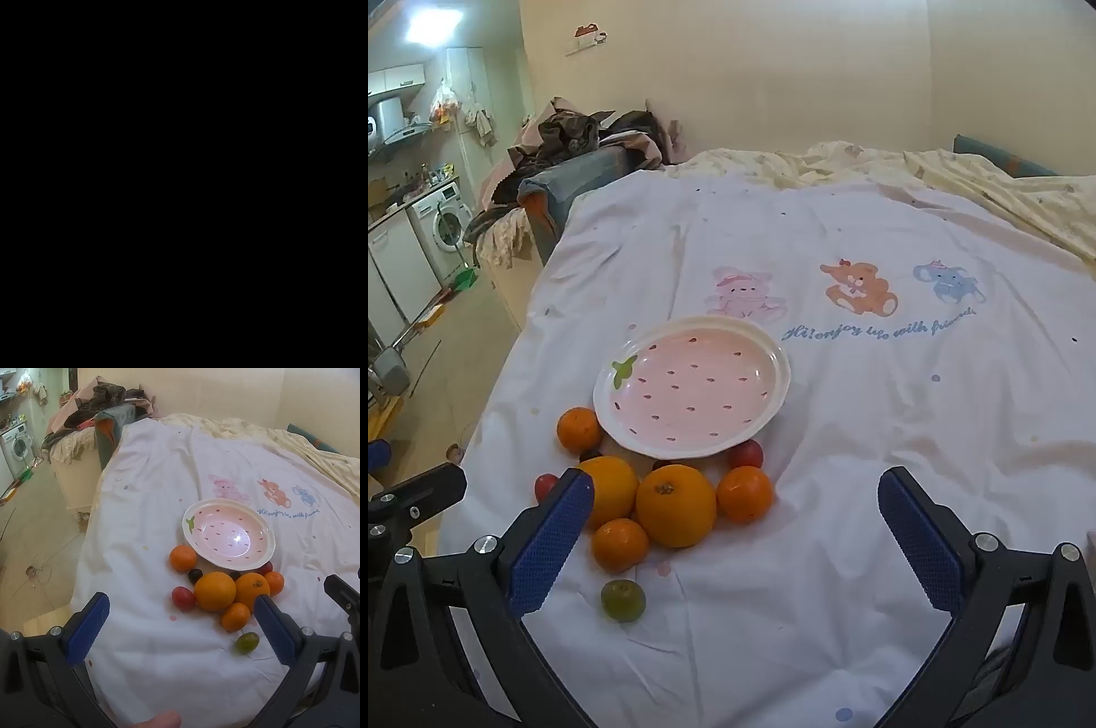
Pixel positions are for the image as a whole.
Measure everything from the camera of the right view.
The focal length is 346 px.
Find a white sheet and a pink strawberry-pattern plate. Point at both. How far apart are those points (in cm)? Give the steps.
White sheet: pixel (890, 447), depth: about 28.1 cm
Pink strawberry-pattern plate: pixel (778, 370), depth: about 34.6 cm
Gap across the image: about 11.7 cm
Depth gap = 34.6 - 28.1 = 6.5 cm
Total distance = sqrt(gap across the image^2 + depth gap^2) = sqrt(11.7^2 + 6.5^2) = 13.4 cm
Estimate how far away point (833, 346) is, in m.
0.38
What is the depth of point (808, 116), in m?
1.31
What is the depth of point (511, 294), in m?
0.90
